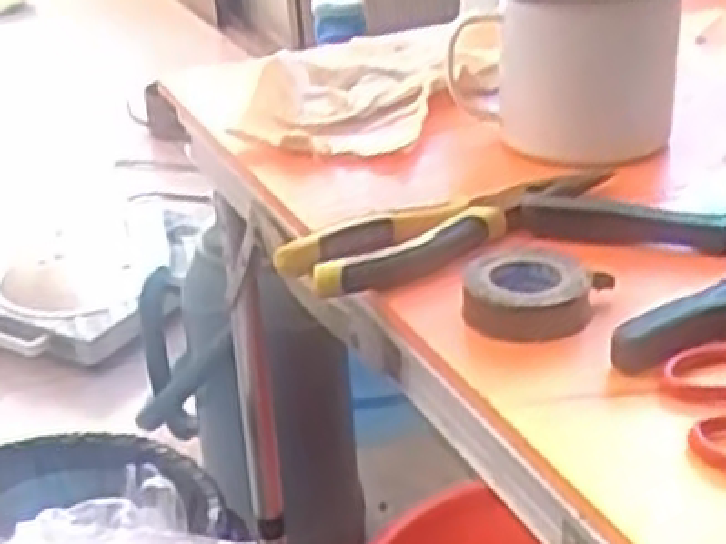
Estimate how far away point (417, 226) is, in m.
0.573
